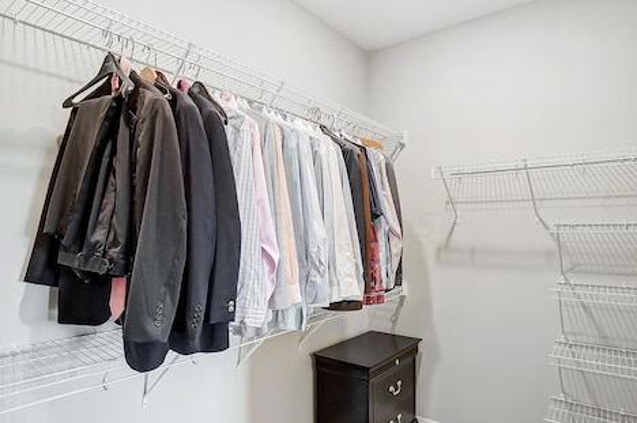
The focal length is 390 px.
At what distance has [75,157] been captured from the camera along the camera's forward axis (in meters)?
1.17

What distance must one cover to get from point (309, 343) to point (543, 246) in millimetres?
1427

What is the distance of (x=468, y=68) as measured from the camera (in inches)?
93.8

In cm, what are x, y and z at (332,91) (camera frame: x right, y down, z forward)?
(10, -77, 255)

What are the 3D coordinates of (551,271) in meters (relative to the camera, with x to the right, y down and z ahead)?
(1.27, 0.33, 2.02)

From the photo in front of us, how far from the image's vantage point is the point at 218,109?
4.43 feet

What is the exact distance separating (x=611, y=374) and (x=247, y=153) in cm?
193

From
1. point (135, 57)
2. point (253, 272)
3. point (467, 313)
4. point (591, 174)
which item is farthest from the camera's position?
point (467, 313)

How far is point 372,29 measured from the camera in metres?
2.55

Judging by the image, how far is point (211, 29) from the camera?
1.86 m

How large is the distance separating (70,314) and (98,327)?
0.22m

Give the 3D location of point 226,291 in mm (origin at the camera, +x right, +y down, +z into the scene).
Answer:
(-262, 234, 1147)

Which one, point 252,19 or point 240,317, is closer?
point 240,317

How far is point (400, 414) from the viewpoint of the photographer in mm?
2275

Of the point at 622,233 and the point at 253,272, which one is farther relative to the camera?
the point at 622,233

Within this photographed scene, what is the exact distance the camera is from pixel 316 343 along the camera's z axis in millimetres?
2302

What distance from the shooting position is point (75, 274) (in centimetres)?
117

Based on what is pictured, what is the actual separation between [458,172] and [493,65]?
2.17ft

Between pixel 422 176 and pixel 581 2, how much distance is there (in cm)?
126

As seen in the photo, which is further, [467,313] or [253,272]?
[467,313]

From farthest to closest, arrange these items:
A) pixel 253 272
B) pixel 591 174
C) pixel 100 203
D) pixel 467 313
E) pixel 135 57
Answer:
1. pixel 467 313
2. pixel 591 174
3. pixel 135 57
4. pixel 253 272
5. pixel 100 203

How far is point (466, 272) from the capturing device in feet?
7.66

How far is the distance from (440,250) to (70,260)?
1.99 m
